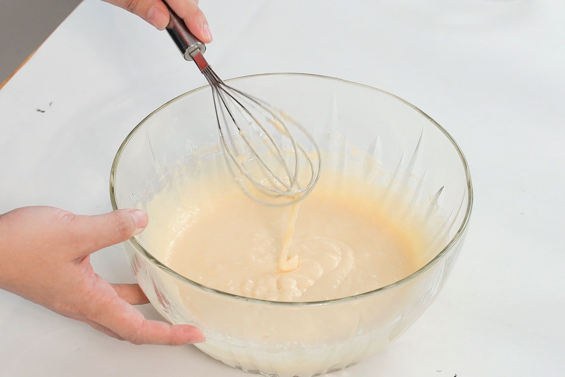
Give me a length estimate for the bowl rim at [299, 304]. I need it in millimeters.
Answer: 211 millimeters
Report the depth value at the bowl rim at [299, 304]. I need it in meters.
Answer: 0.468 meters
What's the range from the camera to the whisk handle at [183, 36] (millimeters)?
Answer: 588 millimeters
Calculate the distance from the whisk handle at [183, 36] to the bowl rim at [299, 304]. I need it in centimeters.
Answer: 21.9 centimeters
